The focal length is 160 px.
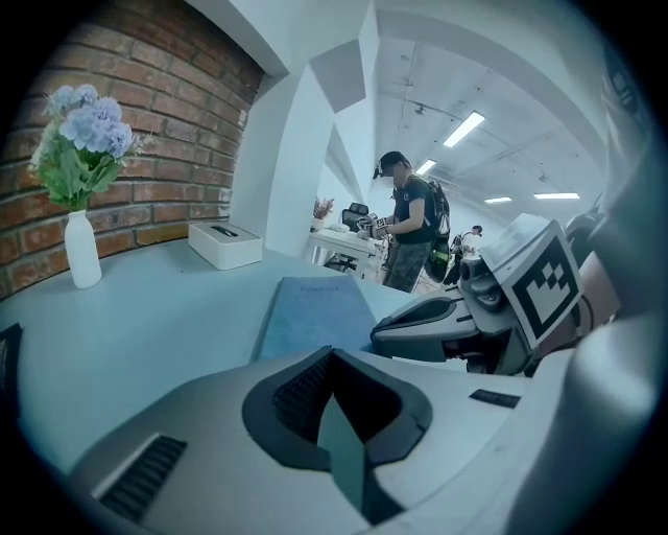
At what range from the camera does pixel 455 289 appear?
0.148 m

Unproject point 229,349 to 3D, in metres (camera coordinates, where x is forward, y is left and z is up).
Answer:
(0.147, 0.119, -0.092)

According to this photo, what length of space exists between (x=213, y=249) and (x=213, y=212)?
304 millimetres

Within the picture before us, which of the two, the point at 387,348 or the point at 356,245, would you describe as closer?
the point at 387,348

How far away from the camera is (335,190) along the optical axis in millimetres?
1856

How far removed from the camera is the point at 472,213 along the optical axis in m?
4.110

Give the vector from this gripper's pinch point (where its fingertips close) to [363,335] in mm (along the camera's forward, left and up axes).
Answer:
(70, -27, -29)

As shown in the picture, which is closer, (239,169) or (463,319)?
(463,319)

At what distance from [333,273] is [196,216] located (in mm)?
489

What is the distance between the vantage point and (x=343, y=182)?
2127 millimetres

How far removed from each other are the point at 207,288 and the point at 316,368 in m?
0.252

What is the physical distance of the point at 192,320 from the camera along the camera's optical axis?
0.524 feet

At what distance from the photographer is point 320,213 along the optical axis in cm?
109.7

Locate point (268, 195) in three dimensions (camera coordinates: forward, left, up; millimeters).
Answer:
(493, 226, 249)

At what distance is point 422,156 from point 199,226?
200.77 inches

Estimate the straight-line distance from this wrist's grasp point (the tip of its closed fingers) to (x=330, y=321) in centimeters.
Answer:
10.9

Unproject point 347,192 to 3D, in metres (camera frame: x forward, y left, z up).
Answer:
(2.484, -0.211, 1.260)

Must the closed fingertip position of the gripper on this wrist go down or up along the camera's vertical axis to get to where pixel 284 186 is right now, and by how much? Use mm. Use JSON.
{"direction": "up", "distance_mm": 363}

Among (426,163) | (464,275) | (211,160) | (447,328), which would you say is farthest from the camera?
(426,163)

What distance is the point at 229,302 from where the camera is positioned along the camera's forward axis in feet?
0.710

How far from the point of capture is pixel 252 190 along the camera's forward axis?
1.643 feet

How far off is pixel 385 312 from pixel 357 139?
191.4cm

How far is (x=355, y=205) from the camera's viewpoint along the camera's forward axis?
258.2 cm

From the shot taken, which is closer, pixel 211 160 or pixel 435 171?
pixel 211 160

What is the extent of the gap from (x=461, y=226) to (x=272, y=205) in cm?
596.5

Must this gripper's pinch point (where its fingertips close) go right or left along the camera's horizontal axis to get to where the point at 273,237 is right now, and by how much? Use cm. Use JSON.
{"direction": "left", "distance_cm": 24.6}

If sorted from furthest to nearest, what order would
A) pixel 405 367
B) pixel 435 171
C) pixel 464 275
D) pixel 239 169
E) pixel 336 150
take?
pixel 435 171, pixel 336 150, pixel 239 169, pixel 464 275, pixel 405 367
